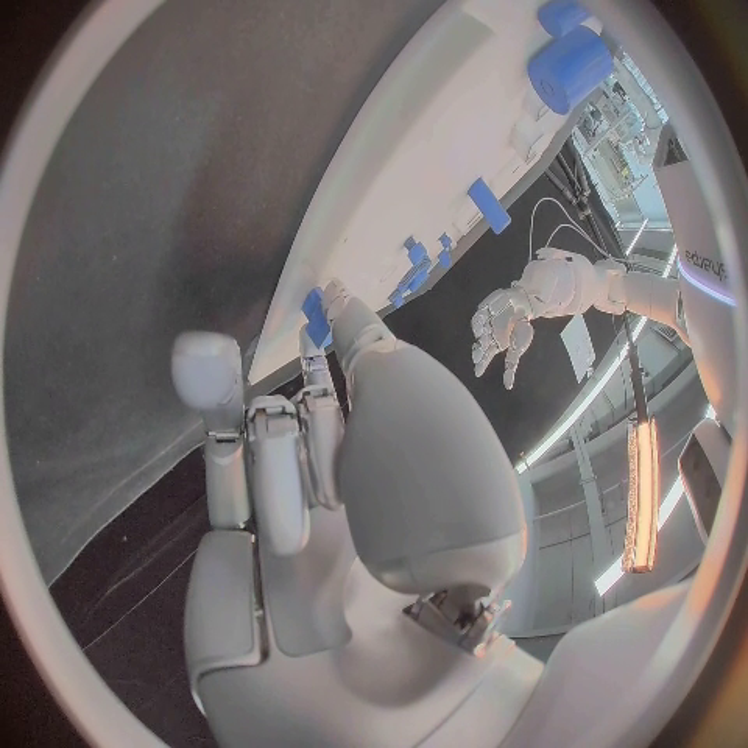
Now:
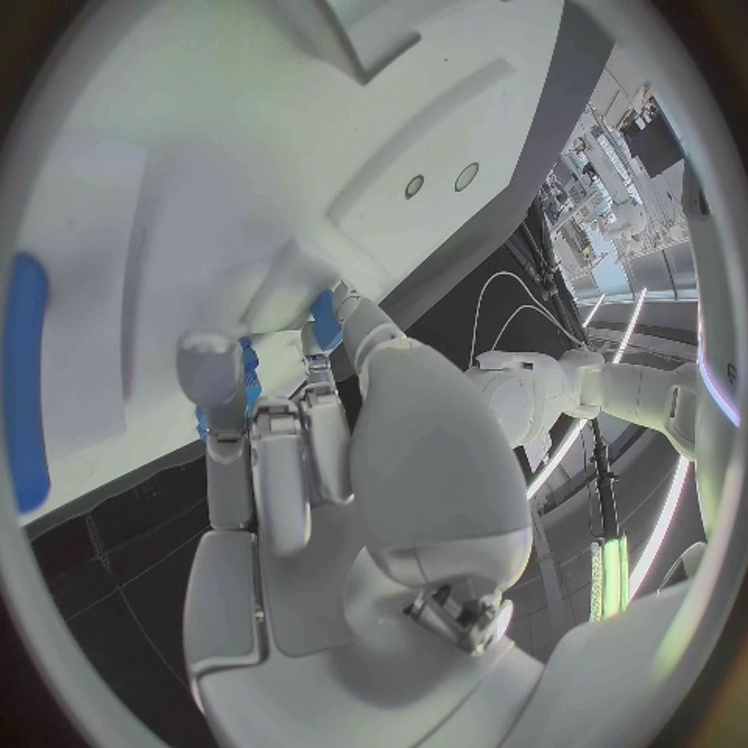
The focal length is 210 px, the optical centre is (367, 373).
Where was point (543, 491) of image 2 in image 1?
[588, 418]
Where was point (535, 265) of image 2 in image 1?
[571, 189]
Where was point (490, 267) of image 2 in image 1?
[535, 194]
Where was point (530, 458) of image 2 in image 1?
[575, 367]
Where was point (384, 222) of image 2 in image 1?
[500, 183]
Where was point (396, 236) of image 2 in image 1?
[500, 187]
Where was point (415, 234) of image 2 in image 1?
[505, 184]
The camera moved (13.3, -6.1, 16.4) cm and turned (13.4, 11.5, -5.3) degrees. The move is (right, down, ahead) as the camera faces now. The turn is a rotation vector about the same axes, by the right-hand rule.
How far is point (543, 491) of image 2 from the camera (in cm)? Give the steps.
In image 1: (588, 418)
Lens distortion: too large to triangulate
Estimated depth ≈ 218.2 cm
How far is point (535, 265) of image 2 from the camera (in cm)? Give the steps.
In image 1: (571, 189)
Lens distortion: too large to triangulate
Estimated depth ≈ 52.0 cm
